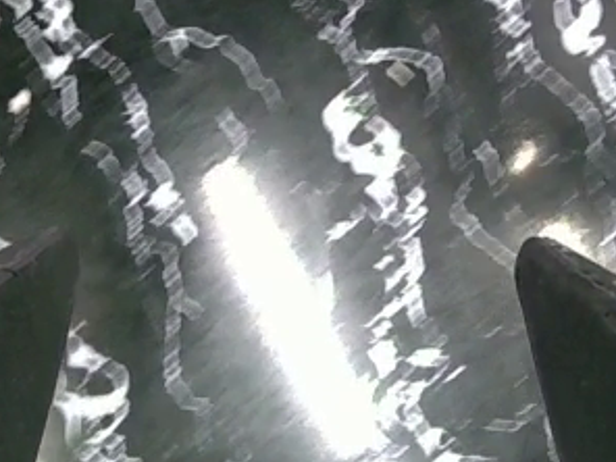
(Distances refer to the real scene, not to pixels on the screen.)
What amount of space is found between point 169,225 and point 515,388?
17.9 centimetres

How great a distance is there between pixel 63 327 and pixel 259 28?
0.769ft

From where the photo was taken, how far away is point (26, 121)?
0.33 m

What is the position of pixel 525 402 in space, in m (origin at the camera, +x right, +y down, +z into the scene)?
(0.102, 0.080, 0.391)

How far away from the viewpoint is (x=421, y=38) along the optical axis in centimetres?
37.2

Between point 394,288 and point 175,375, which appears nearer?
point 175,375

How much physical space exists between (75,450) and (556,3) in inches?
11.81

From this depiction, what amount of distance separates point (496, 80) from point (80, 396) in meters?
0.23

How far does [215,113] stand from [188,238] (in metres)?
0.06

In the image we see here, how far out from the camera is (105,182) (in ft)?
1.11

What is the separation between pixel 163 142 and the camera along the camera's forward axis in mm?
345

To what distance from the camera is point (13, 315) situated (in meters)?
0.12

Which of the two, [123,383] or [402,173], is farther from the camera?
[402,173]

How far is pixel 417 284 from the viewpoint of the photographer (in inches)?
14.78

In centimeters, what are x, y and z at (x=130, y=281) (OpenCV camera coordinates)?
(-7.5, 2.1, 34.4)

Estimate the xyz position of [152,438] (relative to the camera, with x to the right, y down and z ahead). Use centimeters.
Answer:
(-6.5, 8.6, 34.8)

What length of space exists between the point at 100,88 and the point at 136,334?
4.10 inches

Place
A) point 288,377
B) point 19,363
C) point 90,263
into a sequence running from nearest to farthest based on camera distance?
point 19,363, point 90,263, point 288,377

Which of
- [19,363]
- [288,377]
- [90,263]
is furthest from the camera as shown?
[288,377]

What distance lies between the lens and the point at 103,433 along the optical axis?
343 millimetres

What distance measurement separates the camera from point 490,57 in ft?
1.25

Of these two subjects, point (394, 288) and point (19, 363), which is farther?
point (394, 288)

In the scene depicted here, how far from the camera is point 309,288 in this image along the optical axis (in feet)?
1.19
